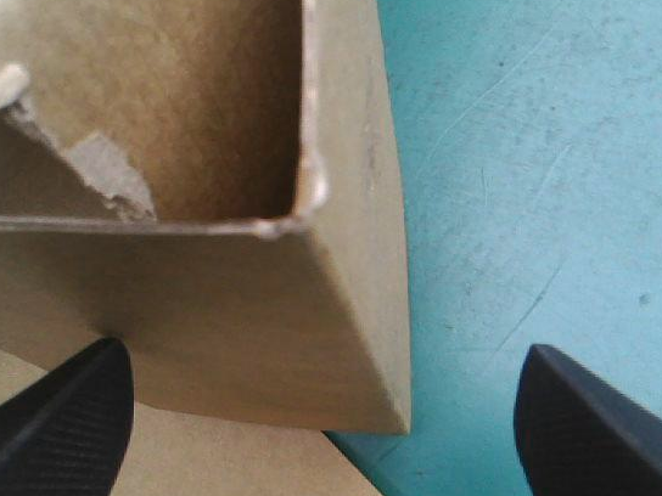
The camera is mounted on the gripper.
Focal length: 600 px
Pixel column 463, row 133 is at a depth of 10.5 inches.
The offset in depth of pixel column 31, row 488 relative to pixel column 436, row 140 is -7.3 inches.
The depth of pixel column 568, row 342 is 9.2 inches.
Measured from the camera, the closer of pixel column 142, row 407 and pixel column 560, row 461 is pixel column 560, row 461.
